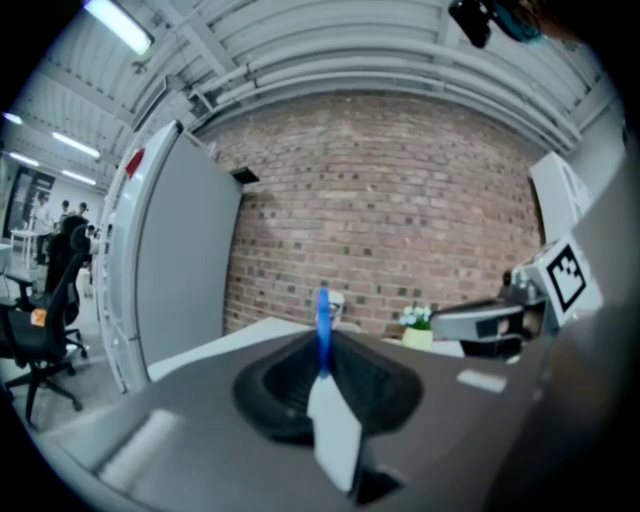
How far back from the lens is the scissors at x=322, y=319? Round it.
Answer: Close to 4 inches.
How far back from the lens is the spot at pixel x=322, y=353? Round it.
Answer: Close to 4 inches.
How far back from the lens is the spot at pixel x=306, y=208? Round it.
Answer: Close to 31 inches.
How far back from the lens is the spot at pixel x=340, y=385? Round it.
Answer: Close to 3 inches.
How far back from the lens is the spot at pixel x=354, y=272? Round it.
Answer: Close to 28 inches.
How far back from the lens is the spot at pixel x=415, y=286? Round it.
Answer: Close to 25 inches.
